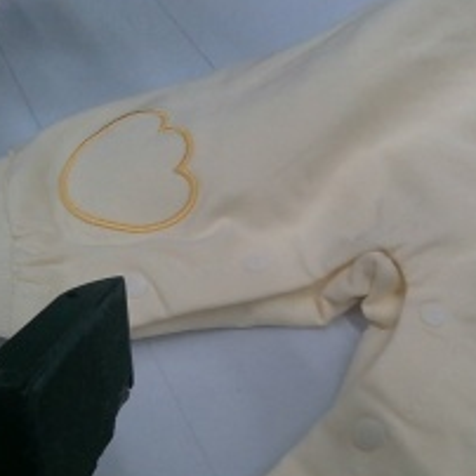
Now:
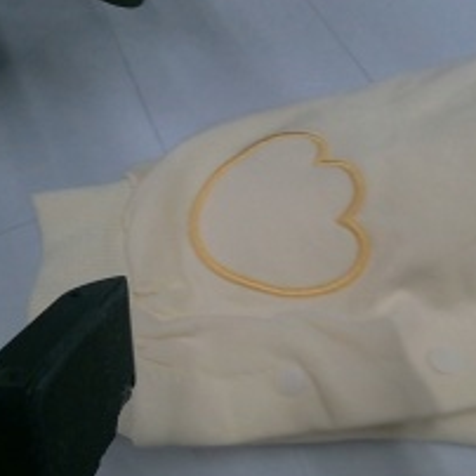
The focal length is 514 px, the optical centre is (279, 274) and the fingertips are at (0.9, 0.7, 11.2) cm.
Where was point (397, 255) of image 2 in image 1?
[218, 190]
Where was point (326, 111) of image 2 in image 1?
[171, 95]
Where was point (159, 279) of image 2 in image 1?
[33, 225]
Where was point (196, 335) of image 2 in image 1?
[63, 262]
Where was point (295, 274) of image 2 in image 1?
[143, 213]
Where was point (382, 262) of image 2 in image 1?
[207, 196]
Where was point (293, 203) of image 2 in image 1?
[141, 162]
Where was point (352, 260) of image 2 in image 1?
[186, 198]
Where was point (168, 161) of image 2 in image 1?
[41, 139]
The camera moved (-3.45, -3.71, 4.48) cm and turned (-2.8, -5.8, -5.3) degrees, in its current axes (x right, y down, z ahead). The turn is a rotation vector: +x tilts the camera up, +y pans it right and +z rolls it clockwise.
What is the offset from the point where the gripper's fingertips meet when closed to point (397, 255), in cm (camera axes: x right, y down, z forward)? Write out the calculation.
Match in image 1: (218, 190)
Lens distortion: small
Without the rotation = (218, 190) rotated by (2.8, 5.8, 5.3) degrees = (279, 162)
Disparity in x = 279 - 397 = -118 px
Pixels from centre = 279 - 279 = 0 px
Depth = (focal length * move right - pixels from centre * move ahead) / disparity = (514 * (-3.45) - 0 * 4.48) / (-118) = (-1773.3 - 0) / (-118) = -1773.3 / (-118) = 15.0 cm
Right of the camera = (x - centre x) * depth / focal length = (397 - 279) * 15.0 / 514 = 3.4 cm
Down from the camera = (y - centre y) * depth / focal length = (255 - 274) * 15.0 / 514 = -0.6 cm
Offset = (right, down, depth) - fingertips = (3.4, -0.6, 15.0) - (0.9, 0.7, 11.2) = (2.5, -1.3, 3.8) cm
Is that point where the fingertips would close? no
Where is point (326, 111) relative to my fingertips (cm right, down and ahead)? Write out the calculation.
Match in image 1: (171, 95)
Lens distortion: small
Without the rotation = (171, 95) rotated by (2.8, 5.8, 5.3) degrees = (241, 62)
Disparity in x = 241 - 326 = -85 px
Pixels from centre = 241 - 279 = -38 px
Depth = (focal length * move right - pixels from centre * move ahead) / disparity = (514 * (-3.45) - (-38) * 4.48) / (-85) = (-1773.3 - (-170.24)) / (-85) = -1603.06 / (-85) = 18.9 cm
Right of the camera = (x - centre x) * depth / focal length = (326 - 279) * 18.9 / 514 = 1.7 cm
Down from the camera = (y - centre y) * depth / focal length = (111 - 274) * 18.9 / 514 = -6.0 cm
Offset = (right, down, depth) - fingertips = (1.7, -6.0, 18.9) - (0.9, 0.7, 11.2) = (0.8, -6.7, 7.7) cm
Is that point where the fingertips would close? no
